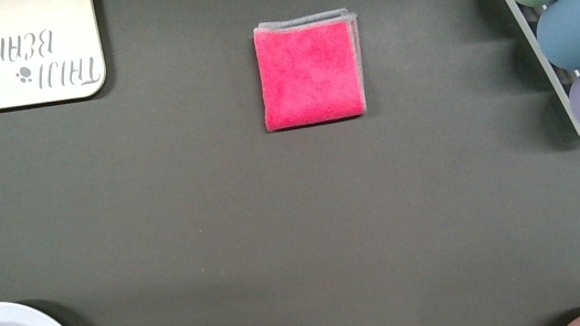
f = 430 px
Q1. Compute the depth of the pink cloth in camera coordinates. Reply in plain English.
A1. Roughly 49.6 centimetres from the viewpoint.

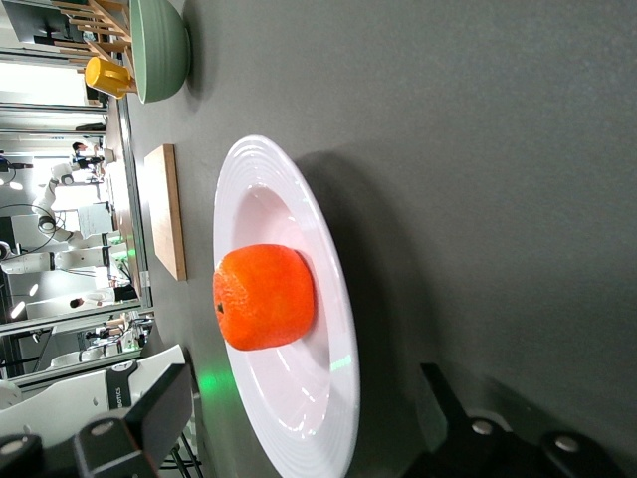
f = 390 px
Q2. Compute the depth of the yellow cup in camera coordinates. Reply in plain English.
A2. Roughly 84.0 centimetres from the viewpoint.

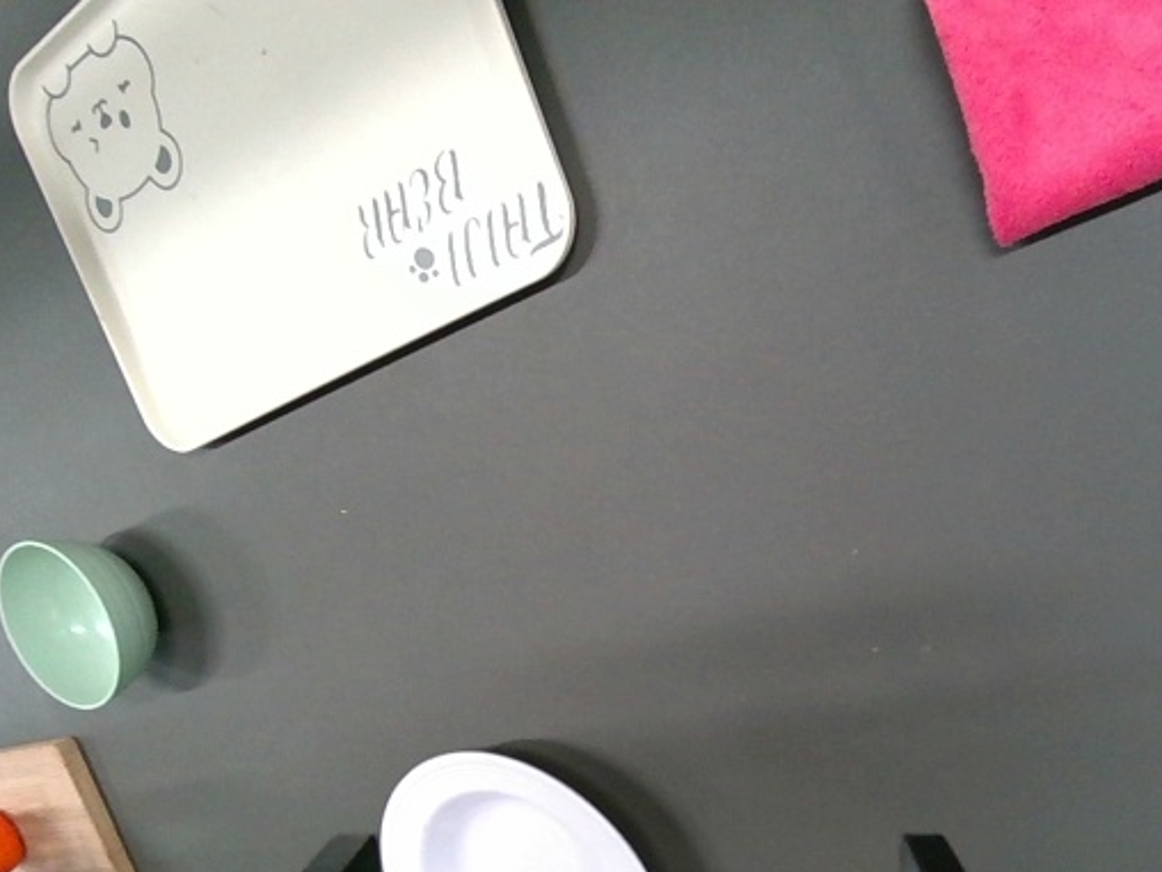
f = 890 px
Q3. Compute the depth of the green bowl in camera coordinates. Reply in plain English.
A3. Roughly 69.7 centimetres from the viewpoint.

